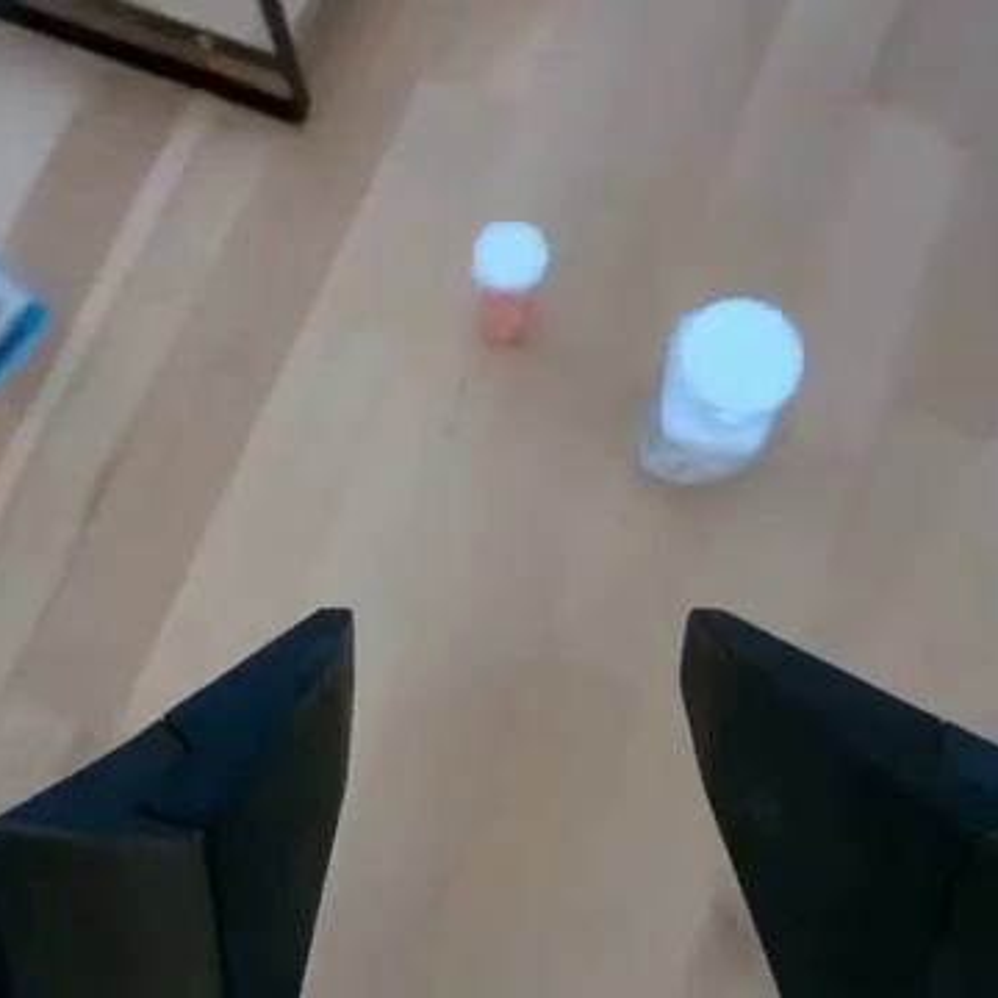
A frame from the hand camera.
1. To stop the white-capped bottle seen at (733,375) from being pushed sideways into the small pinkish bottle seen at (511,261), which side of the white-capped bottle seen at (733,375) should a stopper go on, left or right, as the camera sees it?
left
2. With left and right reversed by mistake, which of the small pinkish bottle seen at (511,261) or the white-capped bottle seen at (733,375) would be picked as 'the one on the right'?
the small pinkish bottle
